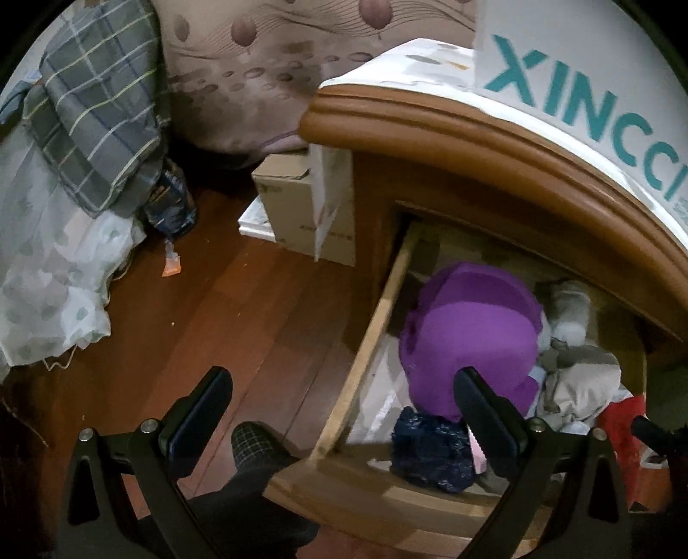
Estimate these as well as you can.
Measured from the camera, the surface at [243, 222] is 68.9 cm away.
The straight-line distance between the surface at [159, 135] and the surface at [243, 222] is 38.2 cm.
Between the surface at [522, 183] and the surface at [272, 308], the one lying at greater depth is the surface at [272, 308].
